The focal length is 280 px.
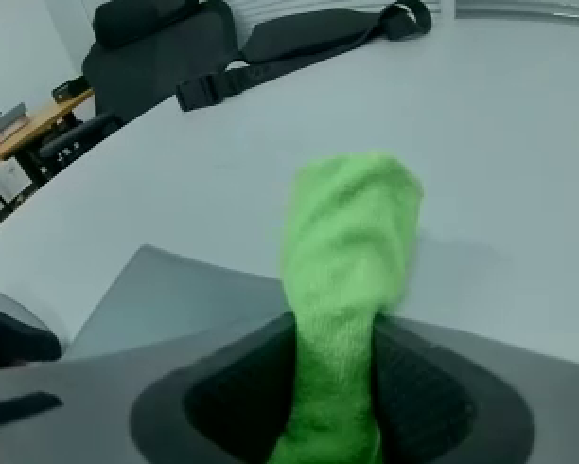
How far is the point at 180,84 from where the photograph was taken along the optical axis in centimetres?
38.7

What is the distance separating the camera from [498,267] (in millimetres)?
119

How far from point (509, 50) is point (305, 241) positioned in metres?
0.422

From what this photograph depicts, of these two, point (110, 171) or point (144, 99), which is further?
point (144, 99)

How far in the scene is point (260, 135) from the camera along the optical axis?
0.287 meters

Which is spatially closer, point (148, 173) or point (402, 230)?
point (402, 230)

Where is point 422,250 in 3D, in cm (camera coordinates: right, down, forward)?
(7.0, 1.2, 14.1)

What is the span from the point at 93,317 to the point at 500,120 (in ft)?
1.092

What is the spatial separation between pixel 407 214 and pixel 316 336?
62 mm

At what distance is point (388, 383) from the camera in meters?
0.086

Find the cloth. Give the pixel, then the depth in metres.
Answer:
(341, 286), 0.103 metres

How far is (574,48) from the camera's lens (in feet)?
0.756

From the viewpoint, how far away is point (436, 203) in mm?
158

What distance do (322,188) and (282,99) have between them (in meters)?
0.274

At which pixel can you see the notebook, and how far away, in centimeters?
[139,305], 16.2 centimeters

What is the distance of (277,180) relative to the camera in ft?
0.730

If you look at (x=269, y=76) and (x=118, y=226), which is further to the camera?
(x=269, y=76)

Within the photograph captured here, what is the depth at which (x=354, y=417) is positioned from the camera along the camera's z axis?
99 millimetres

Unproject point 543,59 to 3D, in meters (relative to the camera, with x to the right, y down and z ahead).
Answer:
(0.320, -0.208, 0.230)
